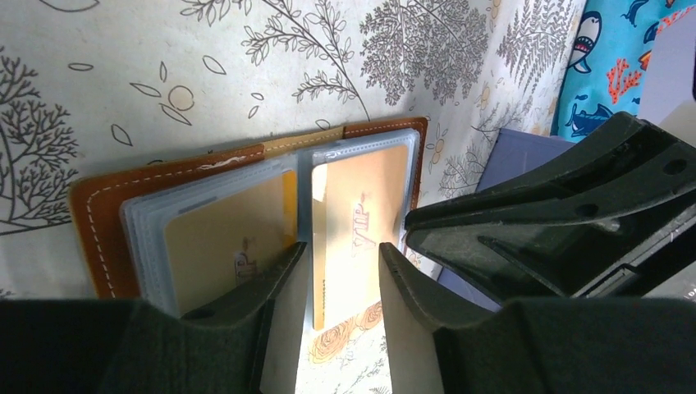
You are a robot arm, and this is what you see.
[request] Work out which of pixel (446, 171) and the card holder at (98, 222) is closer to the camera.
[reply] card holder at (98, 222)
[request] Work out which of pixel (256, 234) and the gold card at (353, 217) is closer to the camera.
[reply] pixel (256, 234)
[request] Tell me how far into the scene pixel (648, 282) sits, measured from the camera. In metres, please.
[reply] 0.156
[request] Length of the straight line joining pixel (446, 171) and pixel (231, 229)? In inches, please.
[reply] 6.8
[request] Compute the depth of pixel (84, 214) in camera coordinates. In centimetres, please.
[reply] 9.1
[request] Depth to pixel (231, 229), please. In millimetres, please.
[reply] 113
